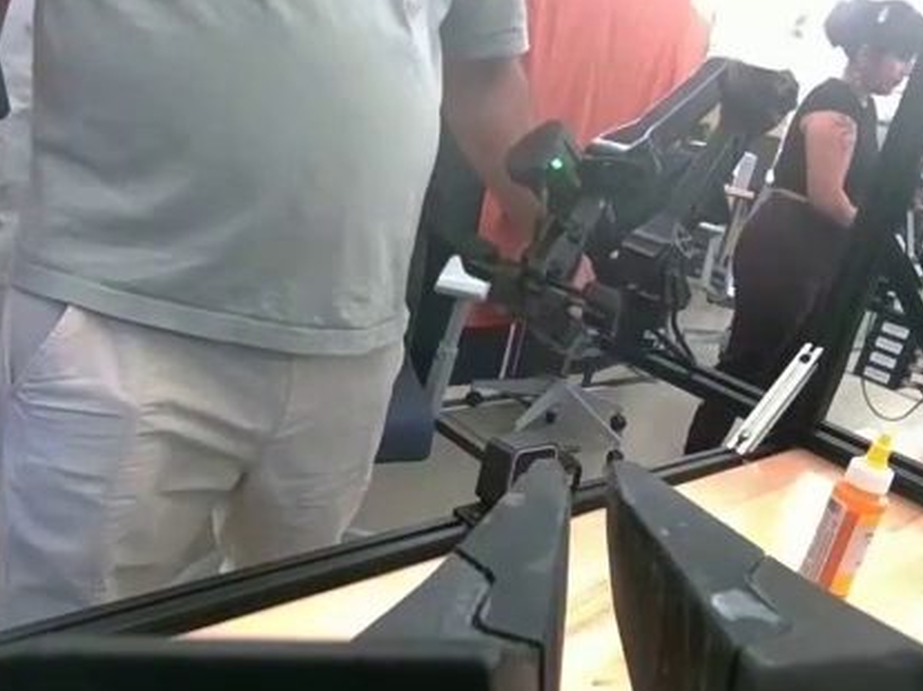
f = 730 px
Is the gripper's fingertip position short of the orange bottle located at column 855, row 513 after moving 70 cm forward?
no
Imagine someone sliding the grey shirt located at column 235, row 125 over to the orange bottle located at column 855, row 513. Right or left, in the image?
right
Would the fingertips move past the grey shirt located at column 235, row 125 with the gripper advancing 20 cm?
no
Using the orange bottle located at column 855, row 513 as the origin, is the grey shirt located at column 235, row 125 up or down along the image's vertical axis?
up
